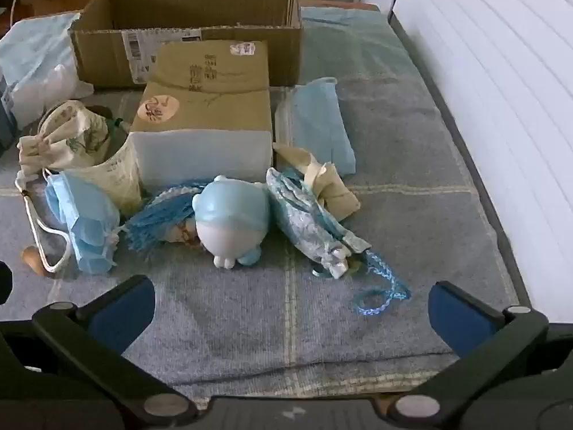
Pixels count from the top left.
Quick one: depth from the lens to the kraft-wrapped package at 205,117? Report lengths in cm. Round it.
approx. 27 centimeters

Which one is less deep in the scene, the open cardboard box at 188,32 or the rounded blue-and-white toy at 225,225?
the rounded blue-and-white toy

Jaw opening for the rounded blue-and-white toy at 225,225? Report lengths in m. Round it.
approx. 0.05 meters

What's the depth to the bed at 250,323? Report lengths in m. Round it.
approx. 0.24 meters

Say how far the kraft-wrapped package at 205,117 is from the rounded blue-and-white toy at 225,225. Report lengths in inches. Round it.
approx. 3 inches

